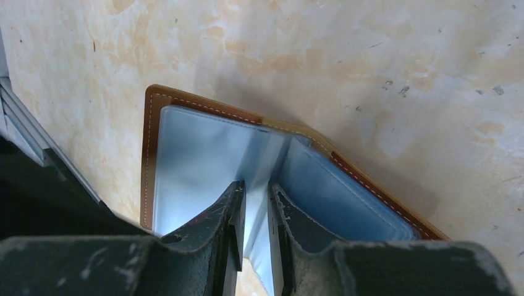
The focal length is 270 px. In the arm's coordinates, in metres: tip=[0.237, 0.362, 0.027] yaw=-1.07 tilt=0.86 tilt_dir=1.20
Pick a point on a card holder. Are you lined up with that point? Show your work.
Card holder: pixel (198, 142)
Going straight down, the gripper lands at: (255, 186)
Offset right in the image ~ -0.017 m
Offset up in the image ~ 0.027 m
Image right, in the arm's axes = (cos(yaw), sin(yaw)) = (cos(-1.07), sin(-1.07)) = (0.480, -0.877)
Image up, in the arm's axes = (-sin(yaw), cos(yaw)) = (0.877, 0.480)
Move = offset right * image right + offset up * image up = -0.017 * (0.480, -0.877) + 0.027 * (0.877, 0.480) = (0.016, 0.028) m
Goal = tip + move = (0.237, 0.362) + (0.016, 0.028) = (0.253, 0.390) m
Distance to move = sqrt(0.016**2 + 0.028**2) = 0.032 m
Lined up (within 0.02 m)? 0.032 >= 0.02, so no
